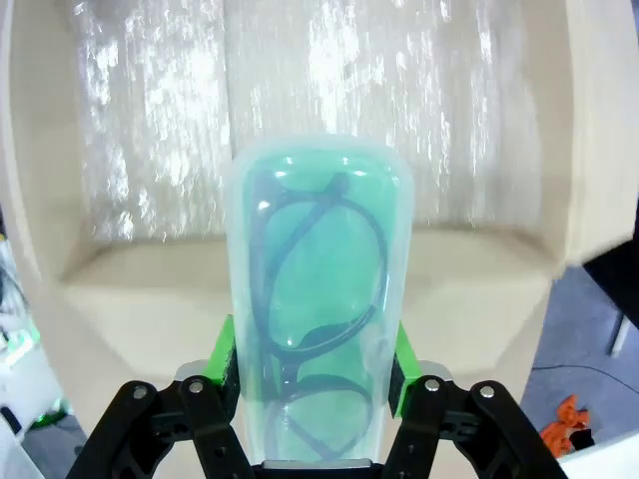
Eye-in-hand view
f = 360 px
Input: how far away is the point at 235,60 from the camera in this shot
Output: 9.7 in, roughly.
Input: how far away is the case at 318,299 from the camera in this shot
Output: 4.9 in, roughly.
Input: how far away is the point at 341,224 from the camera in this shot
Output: 4.6 in, roughly.
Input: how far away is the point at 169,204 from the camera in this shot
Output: 11.2 in, roughly.
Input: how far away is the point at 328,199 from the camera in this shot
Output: 4.6 in, roughly.
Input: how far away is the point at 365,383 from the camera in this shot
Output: 5.1 in, roughly.
